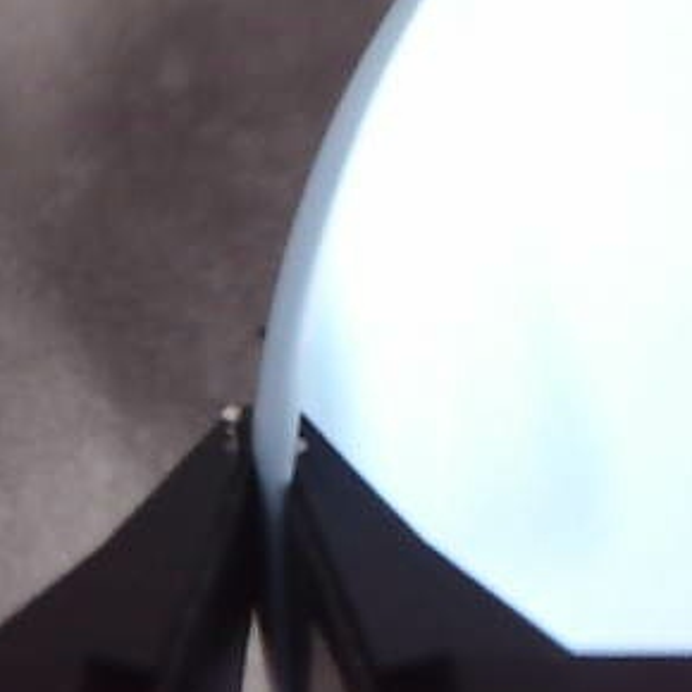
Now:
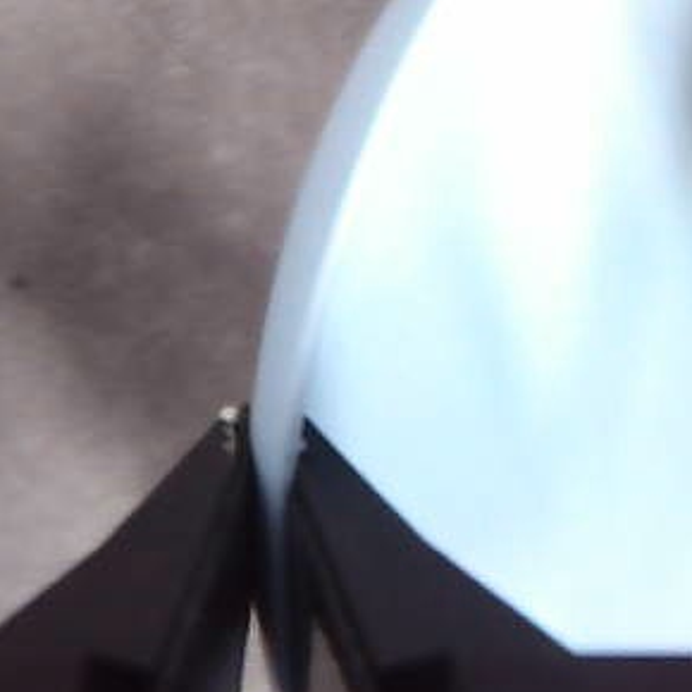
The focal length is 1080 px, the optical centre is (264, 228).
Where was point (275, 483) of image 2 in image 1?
on the gripper
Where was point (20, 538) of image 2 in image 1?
hidden
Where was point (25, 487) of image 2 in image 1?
hidden
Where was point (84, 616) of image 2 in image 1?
on the gripper
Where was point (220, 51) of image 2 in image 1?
hidden
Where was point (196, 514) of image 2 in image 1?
on the gripper
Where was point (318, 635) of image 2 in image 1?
on the gripper
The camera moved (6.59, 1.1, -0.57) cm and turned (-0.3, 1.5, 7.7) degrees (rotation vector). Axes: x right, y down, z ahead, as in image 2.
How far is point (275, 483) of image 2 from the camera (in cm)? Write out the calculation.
Match in image 1: it moves with the camera, so can't triangulate
Depth: about 11.3 cm
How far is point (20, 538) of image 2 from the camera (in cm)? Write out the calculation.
Match in image 1: hidden, so can't triangulate
Depth: about 27.7 cm
